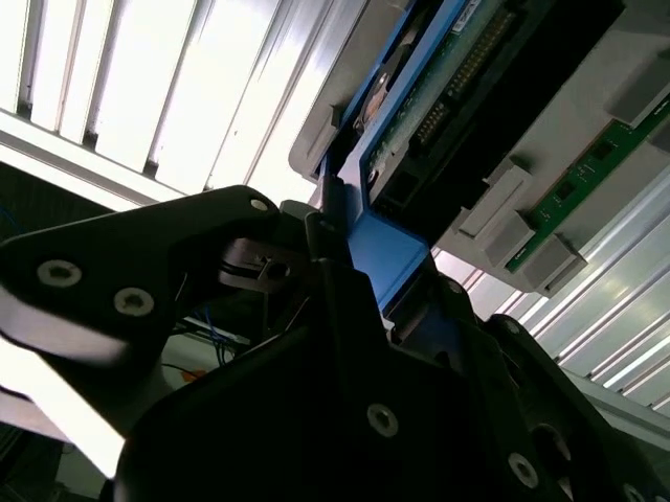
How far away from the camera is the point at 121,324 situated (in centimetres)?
6.4

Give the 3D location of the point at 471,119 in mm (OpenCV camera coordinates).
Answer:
(32, -31, 97)

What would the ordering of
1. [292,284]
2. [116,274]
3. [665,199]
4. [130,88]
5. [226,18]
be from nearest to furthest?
1. [116,274]
2. [292,284]
3. [226,18]
4. [130,88]
5. [665,199]

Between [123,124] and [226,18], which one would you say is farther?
[123,124]

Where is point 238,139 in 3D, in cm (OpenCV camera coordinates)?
(-6.0, -6.9, 26.0)

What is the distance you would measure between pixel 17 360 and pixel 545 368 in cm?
11.4

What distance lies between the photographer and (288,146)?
0.262 m

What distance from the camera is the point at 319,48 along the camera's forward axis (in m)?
0.231

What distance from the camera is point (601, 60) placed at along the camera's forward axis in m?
0.224

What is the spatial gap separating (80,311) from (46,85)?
0.250 meters

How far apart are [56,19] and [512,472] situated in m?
0.292

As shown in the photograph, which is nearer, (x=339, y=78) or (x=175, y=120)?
(x=339, y=78)

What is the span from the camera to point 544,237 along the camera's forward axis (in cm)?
25.1

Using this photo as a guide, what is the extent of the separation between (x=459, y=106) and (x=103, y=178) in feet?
0.854

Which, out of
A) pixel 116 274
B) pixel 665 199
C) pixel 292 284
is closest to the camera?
pixel 116 274

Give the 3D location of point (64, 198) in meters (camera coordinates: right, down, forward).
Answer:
(-0.780, -0.147, 1.187)

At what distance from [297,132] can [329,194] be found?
0.431 ft

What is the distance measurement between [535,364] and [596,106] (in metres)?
0.198

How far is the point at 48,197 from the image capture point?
3.894 feet

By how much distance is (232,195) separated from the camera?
10.6 centimetres

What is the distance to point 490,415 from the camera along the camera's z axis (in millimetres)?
74

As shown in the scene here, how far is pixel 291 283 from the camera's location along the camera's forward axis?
11.0 cm

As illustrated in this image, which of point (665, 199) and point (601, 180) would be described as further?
point (665, 199)
